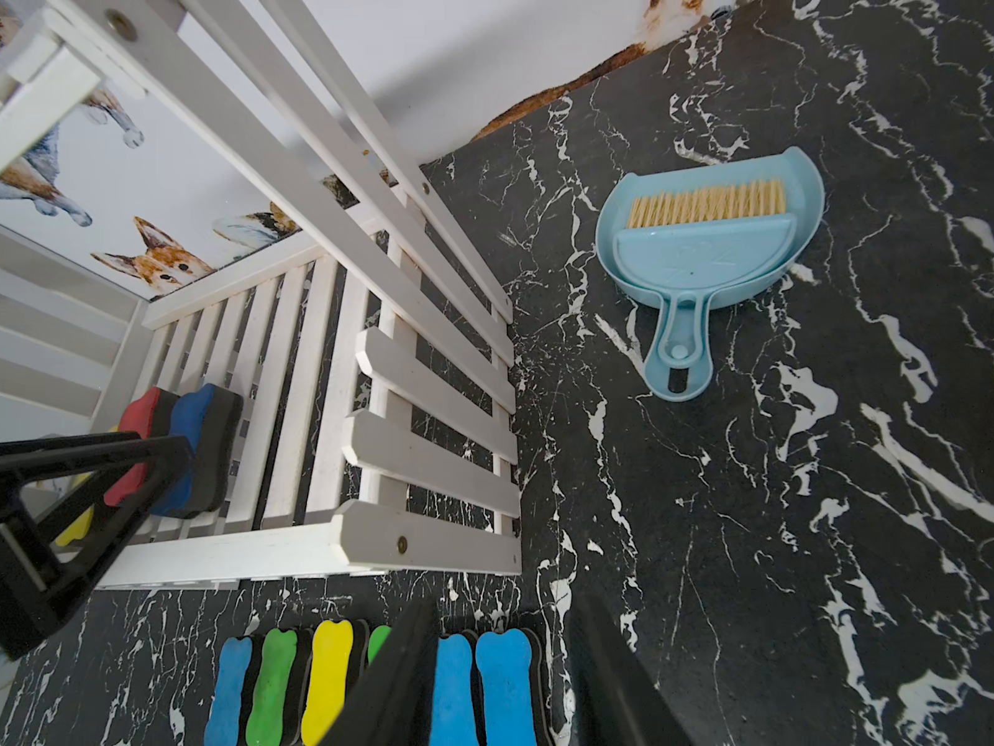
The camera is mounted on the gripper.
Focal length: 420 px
### Say how the jaws should travel, in their own frame, to arrive at the yellow foam eraser at 333,633. Measure in centimetres.
12.7 left, then 20.7 down, then 13.4 forward

